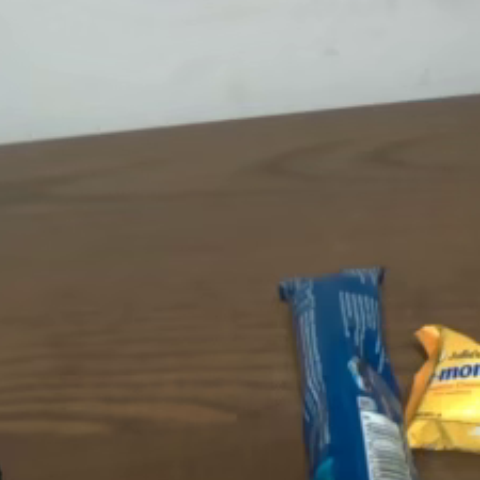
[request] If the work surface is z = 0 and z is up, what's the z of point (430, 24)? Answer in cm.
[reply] about 6.4 cm
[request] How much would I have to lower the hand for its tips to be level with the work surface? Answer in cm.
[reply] about 16.7 cm
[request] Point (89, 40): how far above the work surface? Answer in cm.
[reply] about 8.1 cm
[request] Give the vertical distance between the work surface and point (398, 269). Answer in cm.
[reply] about 0.0 cm
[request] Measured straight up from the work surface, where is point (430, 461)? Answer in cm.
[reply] about 0.0 cm
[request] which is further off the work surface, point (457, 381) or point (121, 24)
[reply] point (121, 24)
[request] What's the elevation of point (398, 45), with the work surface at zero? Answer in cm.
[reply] about 4.9 cm
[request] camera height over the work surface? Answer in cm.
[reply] about 24.5 cm
